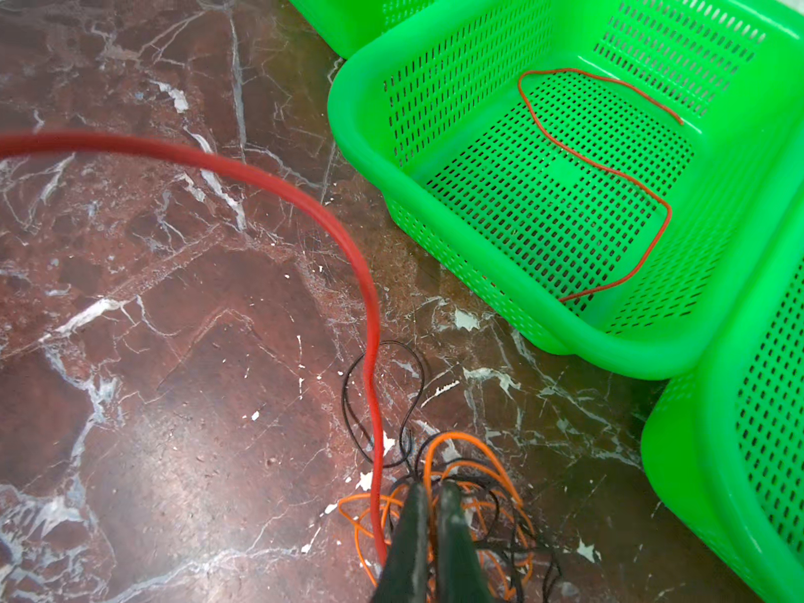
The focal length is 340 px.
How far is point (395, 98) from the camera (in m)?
0.251
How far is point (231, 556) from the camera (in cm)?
19.5
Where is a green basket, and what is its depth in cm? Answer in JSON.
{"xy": [537, 227], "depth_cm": 29.3}
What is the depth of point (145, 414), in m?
0.219
